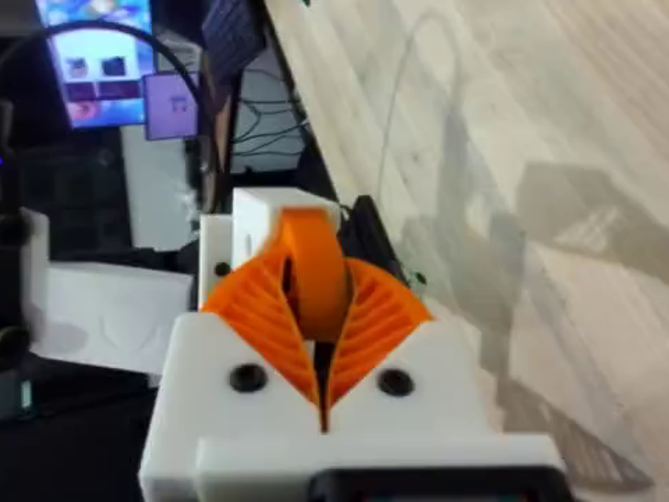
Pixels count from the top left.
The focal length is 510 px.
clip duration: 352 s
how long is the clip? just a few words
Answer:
352 s
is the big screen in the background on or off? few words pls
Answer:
switched on
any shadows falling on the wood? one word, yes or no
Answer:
Yes
Need the closer of the point at (x=78, y=216) and the screen near (x=96, y=60) to the camera.
Answer:
the screen near (x=96, y=60)
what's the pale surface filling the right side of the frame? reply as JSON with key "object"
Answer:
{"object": "wooden tabletop"}
